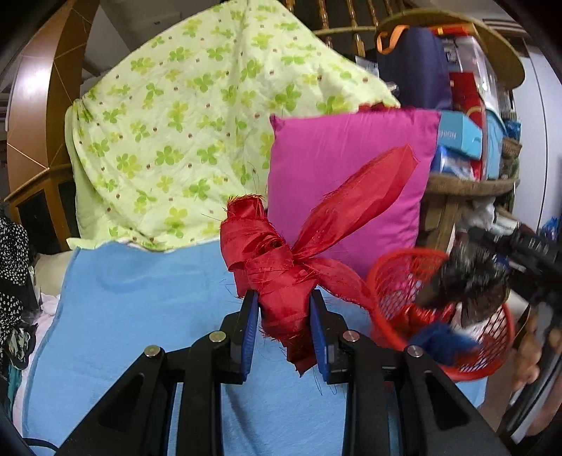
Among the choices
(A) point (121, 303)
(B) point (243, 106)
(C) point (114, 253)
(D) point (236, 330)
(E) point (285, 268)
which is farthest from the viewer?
(B) point (243, 106)

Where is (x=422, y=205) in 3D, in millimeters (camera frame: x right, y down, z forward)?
(365, -88, 458)

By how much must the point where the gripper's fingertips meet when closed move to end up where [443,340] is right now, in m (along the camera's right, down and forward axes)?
(0.191, 0.082, 0.044)

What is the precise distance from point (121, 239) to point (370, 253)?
76.2 cm

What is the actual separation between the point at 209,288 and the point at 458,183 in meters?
0.70

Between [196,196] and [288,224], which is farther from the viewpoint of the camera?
[196,196]

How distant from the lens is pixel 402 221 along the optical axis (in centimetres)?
33.9

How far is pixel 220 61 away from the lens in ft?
2.54

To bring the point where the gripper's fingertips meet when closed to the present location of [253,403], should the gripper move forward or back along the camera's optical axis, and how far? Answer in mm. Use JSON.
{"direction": "forward", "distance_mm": 104}

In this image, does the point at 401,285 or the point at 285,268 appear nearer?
the point at 285,268

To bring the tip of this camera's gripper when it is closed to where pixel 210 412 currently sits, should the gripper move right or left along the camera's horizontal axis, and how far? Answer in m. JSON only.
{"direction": "left", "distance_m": 0.019}

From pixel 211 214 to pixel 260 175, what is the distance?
0.26 metres

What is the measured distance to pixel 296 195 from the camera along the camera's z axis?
45.3cm

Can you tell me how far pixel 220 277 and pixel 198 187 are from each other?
534mm

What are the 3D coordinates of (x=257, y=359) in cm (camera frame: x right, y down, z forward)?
(-3.4, 19.3, 30.8)

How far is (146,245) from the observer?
2.264 feet

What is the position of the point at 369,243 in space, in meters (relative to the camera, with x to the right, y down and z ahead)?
(0.164, 0.006, 0.368)

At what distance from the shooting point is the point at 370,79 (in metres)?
0.53

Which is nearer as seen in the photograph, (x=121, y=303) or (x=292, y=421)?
(x=292, y=421)

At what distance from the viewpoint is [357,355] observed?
0.07 meters

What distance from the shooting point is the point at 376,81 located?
0.53 meters

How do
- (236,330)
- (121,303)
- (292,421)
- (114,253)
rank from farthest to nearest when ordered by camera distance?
1. (114,253)
2. (121,303)
3. (292,421)
4. (236,330)

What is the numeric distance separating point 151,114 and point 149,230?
56.3 centimetres

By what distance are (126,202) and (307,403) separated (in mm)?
920

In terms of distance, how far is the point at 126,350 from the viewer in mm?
302

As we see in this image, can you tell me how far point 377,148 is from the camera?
33.4cm

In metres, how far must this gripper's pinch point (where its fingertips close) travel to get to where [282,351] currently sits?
0.24
